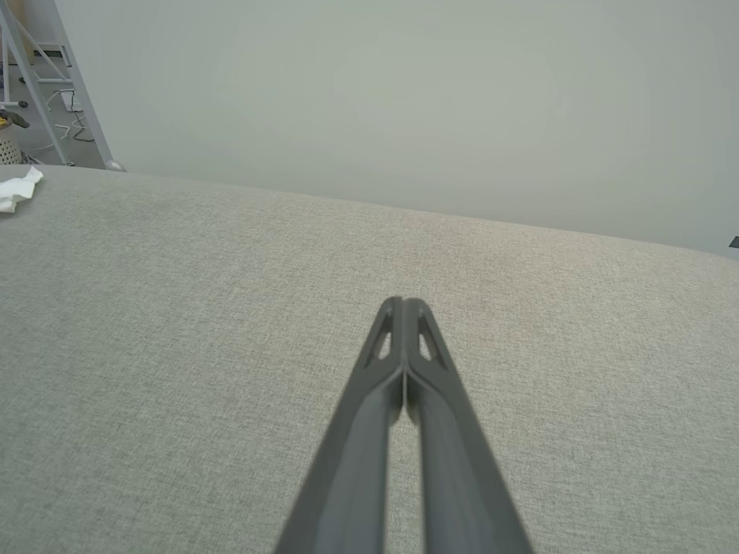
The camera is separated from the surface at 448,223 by 43.9 cm.
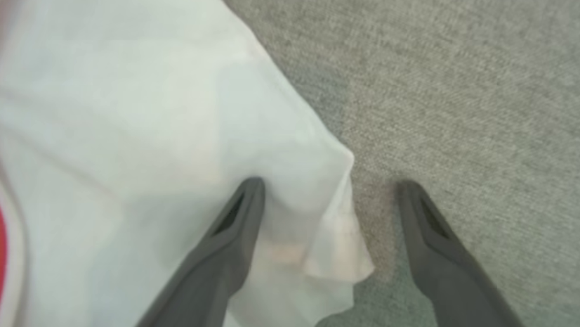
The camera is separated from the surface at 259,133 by 9.0 cm.
